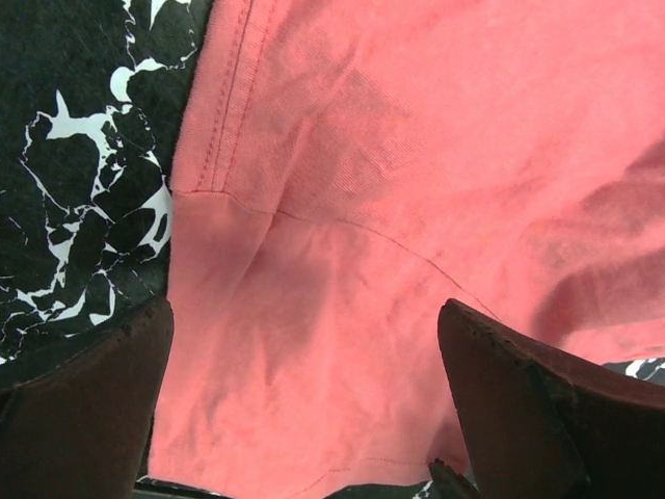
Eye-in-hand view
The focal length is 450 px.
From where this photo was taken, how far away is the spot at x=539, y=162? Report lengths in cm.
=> 18.7 cm, roughly.
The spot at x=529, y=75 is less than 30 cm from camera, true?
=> Yes
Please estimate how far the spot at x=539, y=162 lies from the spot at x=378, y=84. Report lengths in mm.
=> Estimated: 80 mm.
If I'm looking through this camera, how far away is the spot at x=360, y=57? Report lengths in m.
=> Approximately 0.145 m.
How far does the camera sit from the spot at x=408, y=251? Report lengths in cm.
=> 18.9 cm.
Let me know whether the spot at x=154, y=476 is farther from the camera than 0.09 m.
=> Yes
